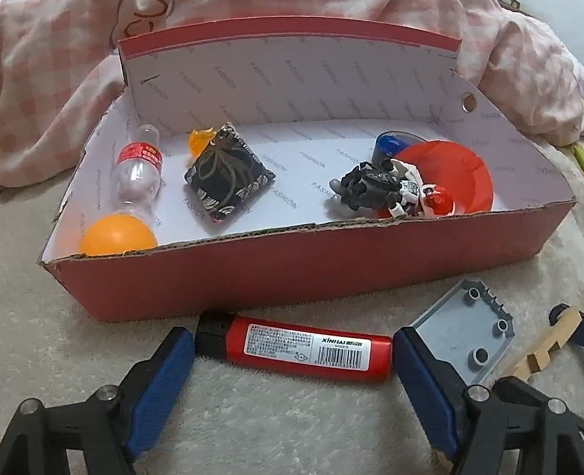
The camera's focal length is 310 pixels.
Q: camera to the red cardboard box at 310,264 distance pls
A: 4.3 inches.
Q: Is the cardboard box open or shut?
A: Open
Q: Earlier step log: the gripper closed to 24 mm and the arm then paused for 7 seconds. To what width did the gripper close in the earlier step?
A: The gripper closed to 24 mm.
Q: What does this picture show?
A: A gripper is around a red and black cylindrical object with a barcode label, in front of an open box holding a tiny bottle and other small items, with a pink checked cloth behind.
